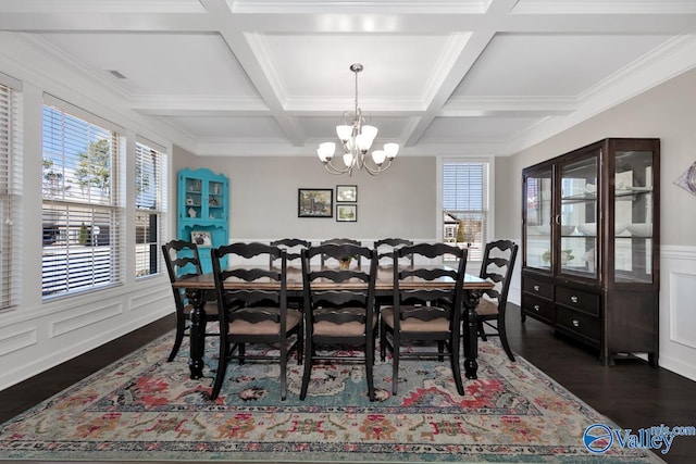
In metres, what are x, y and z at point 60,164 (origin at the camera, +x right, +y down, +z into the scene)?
(-2.54, -0.59, 2.85)

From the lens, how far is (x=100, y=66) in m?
2.99

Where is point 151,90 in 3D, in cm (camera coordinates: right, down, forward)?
(-214, -154, 353)

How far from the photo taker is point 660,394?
7.36ft

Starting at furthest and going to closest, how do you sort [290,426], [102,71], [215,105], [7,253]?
1. [215,105]
2. [102,71]
3. [7,253]
4. [290,426]

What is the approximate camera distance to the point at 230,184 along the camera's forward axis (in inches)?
214

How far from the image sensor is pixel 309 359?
215 cm

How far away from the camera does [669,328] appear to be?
2670 millimetres

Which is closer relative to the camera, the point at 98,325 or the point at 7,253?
the point at 7,253

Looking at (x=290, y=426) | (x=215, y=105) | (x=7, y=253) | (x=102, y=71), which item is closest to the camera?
(x=290, y=426)

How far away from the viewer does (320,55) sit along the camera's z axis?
9.06 ft

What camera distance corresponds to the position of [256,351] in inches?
119

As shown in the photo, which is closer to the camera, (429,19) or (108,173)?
(429,19)

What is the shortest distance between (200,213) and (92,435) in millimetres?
3679

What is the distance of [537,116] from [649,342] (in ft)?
9.05

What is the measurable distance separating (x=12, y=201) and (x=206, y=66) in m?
1.87

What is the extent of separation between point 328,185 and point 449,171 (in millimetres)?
2065

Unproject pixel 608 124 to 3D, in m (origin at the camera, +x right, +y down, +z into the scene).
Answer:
(2.69, -1.11, 3.33)

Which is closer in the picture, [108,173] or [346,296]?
[346,296]

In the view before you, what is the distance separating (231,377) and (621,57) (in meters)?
4.21

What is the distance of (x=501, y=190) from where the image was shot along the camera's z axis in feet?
17.7

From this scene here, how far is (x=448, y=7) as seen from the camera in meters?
2.07

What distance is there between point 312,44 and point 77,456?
302cm
